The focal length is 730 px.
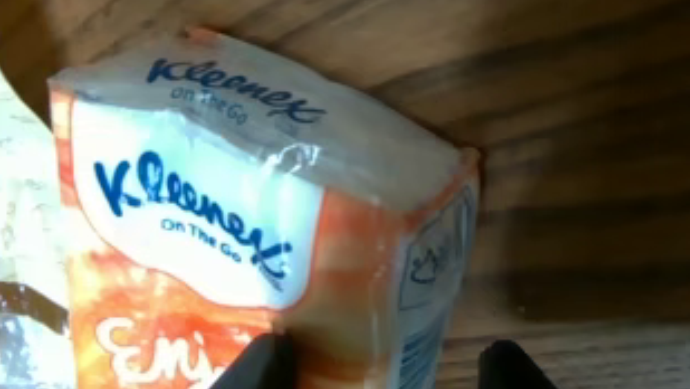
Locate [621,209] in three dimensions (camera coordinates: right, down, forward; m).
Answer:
(0.035, 0.002, 0.090)

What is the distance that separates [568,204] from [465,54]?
24 mm

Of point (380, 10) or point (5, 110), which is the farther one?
point (5, 110)

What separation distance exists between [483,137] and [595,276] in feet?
0.078

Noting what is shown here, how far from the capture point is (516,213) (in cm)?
9.8

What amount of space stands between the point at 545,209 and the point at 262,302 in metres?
0.038

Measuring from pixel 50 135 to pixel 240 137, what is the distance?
56 mm

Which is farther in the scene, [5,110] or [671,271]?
[5,110]

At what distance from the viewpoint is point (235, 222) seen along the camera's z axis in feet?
0.286

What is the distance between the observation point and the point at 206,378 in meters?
0.102

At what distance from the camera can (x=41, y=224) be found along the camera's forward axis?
0.134 meters

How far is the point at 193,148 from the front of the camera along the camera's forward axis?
8.7cm

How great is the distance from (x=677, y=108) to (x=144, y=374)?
0.080 metres

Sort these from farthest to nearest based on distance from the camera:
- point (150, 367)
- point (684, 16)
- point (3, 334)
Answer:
1. point (3, 334)
2. point (150, 367)
3. point (684, 16)

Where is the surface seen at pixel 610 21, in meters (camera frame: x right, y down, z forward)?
(0.031, -0.020, 0.080)

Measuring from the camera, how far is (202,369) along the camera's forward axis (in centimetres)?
10.2

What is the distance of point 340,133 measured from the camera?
8.9cm

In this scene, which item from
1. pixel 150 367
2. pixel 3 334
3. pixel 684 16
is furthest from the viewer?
pixel 3 334

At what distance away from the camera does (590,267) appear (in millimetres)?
96

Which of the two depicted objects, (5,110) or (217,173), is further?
(5,110)

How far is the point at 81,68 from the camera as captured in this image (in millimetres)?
99

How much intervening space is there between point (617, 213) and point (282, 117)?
44 millimetres

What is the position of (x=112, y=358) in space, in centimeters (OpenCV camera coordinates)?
(-3.3, 2.3, 11.1)
